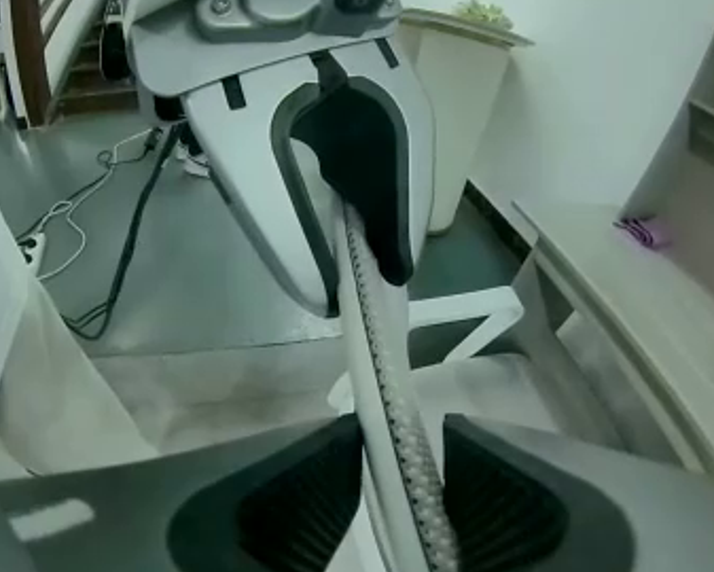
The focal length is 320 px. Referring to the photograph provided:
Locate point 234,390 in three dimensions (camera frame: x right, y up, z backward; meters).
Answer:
(-0.377, -0.320, -0.952)

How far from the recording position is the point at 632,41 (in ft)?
1.762

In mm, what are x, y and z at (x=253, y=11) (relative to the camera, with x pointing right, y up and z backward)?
(-35, 83, -78)

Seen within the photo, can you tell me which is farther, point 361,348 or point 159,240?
point 159,240

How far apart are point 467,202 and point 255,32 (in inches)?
58.95

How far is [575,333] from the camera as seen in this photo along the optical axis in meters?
0.868

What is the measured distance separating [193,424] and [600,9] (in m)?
1.780

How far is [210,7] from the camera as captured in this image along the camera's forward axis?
74 mm

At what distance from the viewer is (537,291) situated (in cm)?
71.7

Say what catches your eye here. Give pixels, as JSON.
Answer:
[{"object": "backrest", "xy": [382, 352]}]

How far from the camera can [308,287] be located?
12.0 cm

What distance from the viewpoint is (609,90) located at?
65.6 cm

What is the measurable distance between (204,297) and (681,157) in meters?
1.337

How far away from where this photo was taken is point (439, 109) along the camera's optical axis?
910mm

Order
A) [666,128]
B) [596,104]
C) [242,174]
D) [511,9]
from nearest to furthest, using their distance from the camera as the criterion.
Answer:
[242,174] → [666,128] → [596,104] → [511,9]

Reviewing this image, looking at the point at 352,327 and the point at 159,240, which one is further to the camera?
the point at 159,240

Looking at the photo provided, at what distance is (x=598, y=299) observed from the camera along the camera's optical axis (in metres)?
0.429
